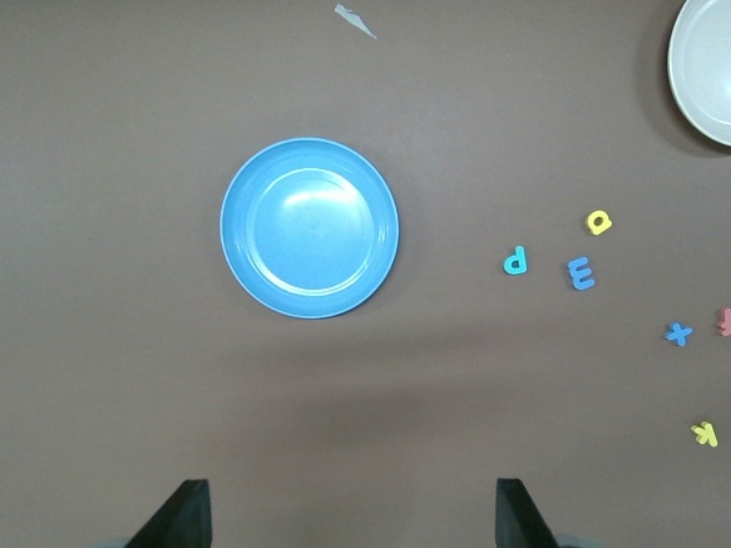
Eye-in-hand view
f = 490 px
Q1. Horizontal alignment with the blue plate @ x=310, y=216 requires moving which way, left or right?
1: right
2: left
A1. 2: left

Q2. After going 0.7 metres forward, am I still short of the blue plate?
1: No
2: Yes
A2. 1: No

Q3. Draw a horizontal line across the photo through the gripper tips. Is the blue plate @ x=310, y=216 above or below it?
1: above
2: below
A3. 1: above

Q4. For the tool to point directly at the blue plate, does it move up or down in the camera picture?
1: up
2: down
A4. 1: up

